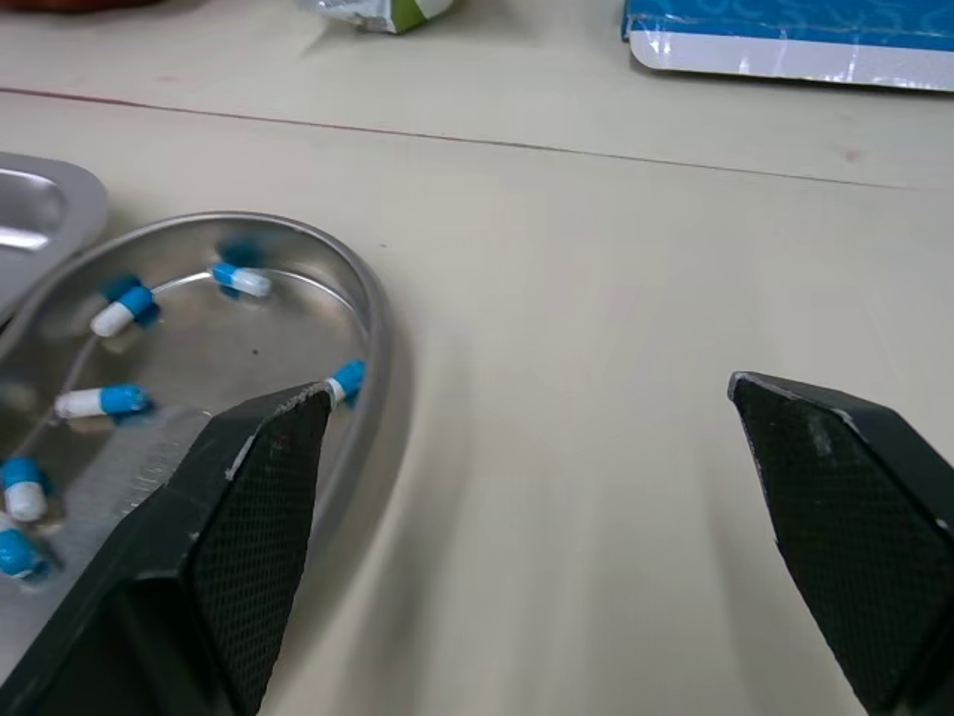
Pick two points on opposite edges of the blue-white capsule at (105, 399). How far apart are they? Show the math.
Actual size ≈ 2.7 cm
Edge pixels: (53, 405), (148, 396)
Size in the image = √((148 − 53)² + (405 − 396)²) = 95 px
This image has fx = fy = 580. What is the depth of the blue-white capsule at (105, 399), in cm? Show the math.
Depth = focal length × actual size ÷ size in the image = 580 × 2.7 ÷ 95 = 16.5 cm
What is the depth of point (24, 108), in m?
0.298
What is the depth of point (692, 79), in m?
0.308
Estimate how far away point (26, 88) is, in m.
0.312
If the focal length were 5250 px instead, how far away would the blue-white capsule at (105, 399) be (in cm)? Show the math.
Depth = focal length × actual size ÷ size in the image = 5250 × 2.7 ÷ 95 = 149.2 cm
